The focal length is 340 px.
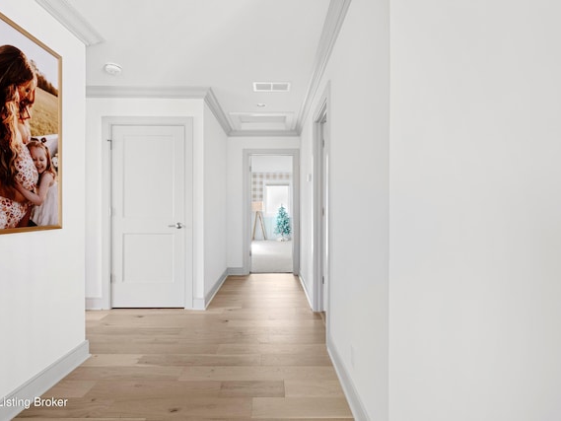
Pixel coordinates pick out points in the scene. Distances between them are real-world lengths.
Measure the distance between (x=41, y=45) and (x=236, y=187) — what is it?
3897 mm

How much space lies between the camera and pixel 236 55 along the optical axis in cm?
310

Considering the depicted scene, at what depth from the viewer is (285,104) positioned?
4.47 metres

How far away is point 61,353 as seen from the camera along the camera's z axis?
2288 mm

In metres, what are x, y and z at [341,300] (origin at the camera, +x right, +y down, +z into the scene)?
(0.40, 0.59, 2.27)

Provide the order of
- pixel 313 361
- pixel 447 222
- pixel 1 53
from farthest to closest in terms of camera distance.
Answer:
pixel 313 361 → pixel 1 53 → pixel 447 222

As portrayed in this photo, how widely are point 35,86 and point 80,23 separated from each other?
0.72 m

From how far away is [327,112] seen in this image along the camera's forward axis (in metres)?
2.77

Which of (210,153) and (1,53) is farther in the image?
(210,153)

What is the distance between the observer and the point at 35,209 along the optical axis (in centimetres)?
203

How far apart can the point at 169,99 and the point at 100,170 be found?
3.71 ft

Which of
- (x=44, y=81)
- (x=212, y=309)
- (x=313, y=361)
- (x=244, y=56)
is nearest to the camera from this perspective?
(x=44, y=81)

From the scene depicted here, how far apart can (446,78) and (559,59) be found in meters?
0.34

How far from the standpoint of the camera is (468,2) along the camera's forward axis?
0.72m

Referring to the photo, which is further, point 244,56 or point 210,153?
point 210,153

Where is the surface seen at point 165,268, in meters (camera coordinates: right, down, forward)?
(-1.32, 0.67, 3.90)

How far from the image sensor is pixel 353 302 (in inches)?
76.2

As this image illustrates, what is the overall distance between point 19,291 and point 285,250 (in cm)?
740

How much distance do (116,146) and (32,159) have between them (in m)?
1.95

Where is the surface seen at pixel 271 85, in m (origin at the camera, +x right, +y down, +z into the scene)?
(-0.10, -1.39, 3.82)

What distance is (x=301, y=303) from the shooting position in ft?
13.6

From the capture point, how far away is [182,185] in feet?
12.8

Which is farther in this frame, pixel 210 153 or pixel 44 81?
pixel 210 153
